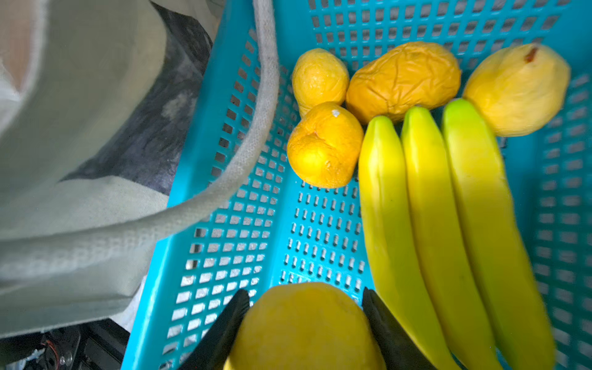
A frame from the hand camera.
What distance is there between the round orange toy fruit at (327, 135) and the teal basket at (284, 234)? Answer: 11.0cm
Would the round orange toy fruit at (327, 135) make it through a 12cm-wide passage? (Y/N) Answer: Y
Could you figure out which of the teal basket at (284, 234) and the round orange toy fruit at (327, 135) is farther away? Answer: the teal basket
